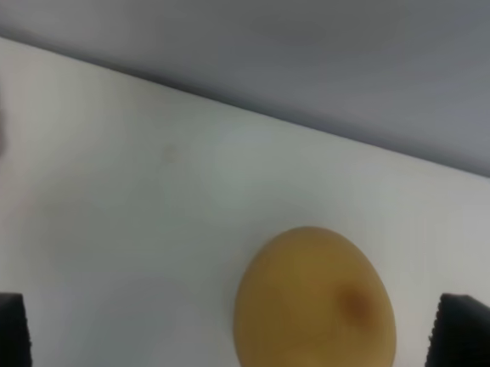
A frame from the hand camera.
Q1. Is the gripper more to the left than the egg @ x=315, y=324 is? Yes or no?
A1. Yes

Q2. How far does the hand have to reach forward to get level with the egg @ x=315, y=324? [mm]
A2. 42

